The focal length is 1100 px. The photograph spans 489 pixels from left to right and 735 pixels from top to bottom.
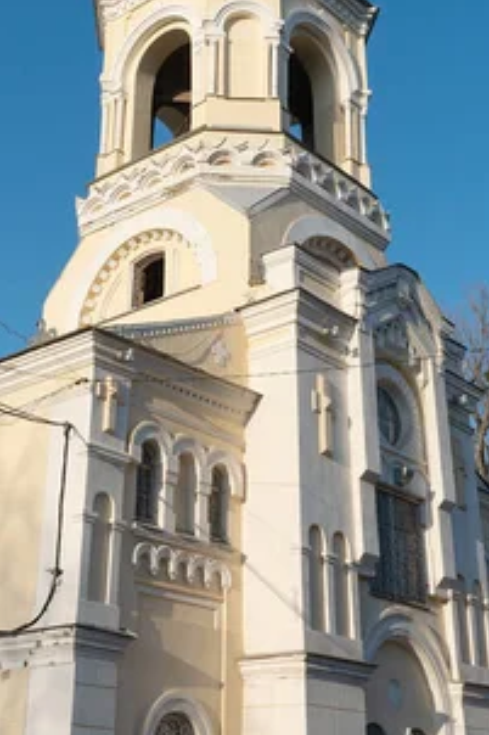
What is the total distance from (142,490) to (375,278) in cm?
545

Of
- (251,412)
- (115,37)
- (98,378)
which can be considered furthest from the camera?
(115,37)

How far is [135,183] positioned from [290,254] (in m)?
4.79

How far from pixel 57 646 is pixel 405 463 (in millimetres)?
6741

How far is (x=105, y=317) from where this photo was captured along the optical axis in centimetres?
1876

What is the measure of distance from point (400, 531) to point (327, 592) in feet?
8.15

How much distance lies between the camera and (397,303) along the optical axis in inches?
682

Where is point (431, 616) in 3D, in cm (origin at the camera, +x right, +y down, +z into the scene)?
(268, 354, 1630)

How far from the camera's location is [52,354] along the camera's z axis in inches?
525

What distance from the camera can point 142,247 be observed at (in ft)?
61.9

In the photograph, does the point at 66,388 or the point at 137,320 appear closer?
the point at 66,388

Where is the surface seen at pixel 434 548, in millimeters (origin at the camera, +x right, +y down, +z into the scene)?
(2779, 2633, 16598)

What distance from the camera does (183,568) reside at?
1352 centimetres

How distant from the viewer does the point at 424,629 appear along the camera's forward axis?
52.5 ft

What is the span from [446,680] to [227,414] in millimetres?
5000

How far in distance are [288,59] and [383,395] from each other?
7.08 m

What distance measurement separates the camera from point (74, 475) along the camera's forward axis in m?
12.5

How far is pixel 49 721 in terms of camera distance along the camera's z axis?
11545 mm

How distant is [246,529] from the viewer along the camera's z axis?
14.6 metres

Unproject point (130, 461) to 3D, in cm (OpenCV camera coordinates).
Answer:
(-135, 109, 1308)

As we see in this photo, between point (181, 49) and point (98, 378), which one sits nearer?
point (98, 378)

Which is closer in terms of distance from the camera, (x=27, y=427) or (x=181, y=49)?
(x=27, y=427)

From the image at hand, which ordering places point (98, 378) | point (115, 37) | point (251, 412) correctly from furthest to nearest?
point (115, 37), point (251, 412), point (98, 378)
